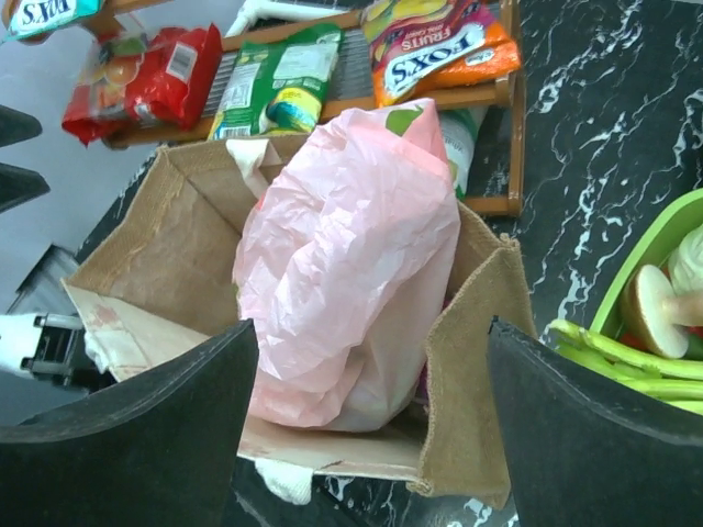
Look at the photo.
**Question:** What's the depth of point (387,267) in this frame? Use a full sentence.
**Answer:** In this image, the depth of point (387,267) is roughly 24.3 cm.

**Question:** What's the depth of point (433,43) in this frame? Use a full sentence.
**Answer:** In this image, the depth of point (433,43) is roughly 42.6 cm.

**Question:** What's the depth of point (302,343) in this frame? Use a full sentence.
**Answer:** In this image, the depth of point (302,343) is roughly 23.7 cm.

